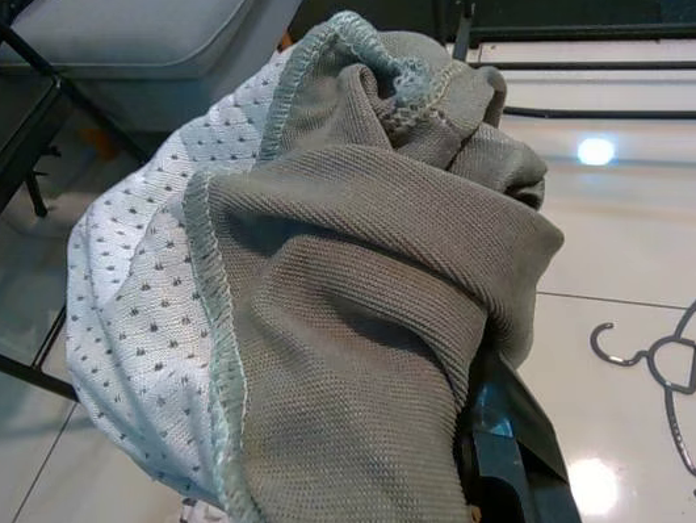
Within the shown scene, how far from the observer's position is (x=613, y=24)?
1022 mm

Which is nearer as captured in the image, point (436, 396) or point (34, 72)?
point (436, 396)

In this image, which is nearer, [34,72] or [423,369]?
[423,369]

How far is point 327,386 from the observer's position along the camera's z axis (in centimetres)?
7.9

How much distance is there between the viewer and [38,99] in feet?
2.363

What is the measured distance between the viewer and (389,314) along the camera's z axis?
0.073 m

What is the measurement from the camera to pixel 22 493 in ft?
2.744

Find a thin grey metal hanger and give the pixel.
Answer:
(682, 380)

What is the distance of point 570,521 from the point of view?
0.068m

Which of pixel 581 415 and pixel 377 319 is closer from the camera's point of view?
pixel 377 319

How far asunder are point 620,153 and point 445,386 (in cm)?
95.6

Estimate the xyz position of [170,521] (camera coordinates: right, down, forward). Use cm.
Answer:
(-23.9, 34.8, 73.1)

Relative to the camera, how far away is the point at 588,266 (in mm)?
803

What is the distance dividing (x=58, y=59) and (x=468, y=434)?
0.969 metres

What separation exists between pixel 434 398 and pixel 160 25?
2.844 feet

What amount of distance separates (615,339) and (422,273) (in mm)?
759

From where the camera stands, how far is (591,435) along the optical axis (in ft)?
2.236

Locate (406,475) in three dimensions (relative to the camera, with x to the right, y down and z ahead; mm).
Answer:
(8, 29, 73)
